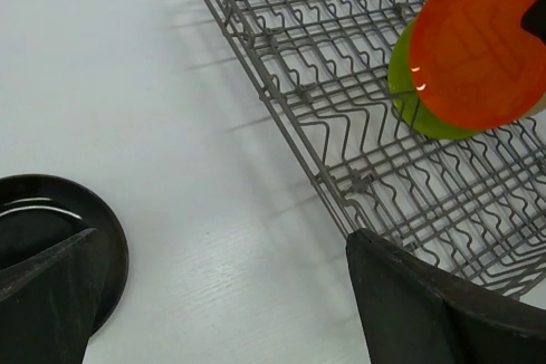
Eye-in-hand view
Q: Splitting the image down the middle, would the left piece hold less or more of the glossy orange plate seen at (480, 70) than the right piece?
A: less
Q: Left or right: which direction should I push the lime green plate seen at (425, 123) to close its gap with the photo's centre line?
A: left
